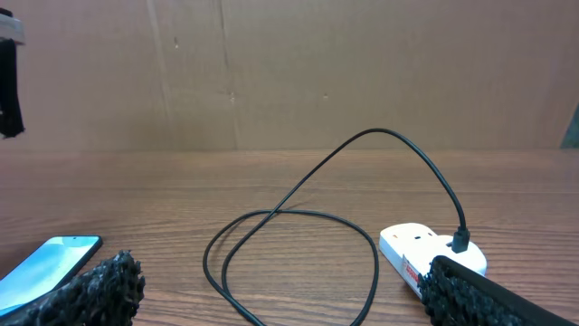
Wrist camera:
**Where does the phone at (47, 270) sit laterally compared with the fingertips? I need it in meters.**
Left: 0.278 meters.

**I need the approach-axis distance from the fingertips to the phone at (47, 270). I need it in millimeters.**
180 millimeters.

